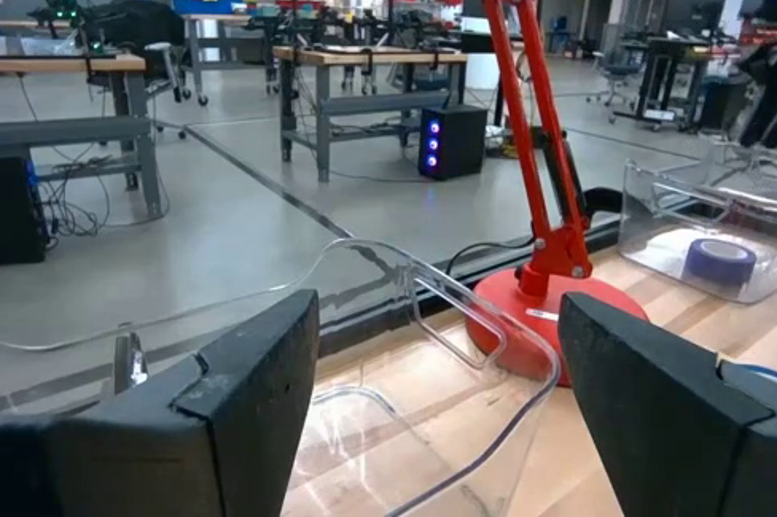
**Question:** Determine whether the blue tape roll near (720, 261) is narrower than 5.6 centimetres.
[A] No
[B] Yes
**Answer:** [B]

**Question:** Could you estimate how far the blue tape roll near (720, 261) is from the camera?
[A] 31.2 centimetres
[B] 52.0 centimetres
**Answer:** [B]

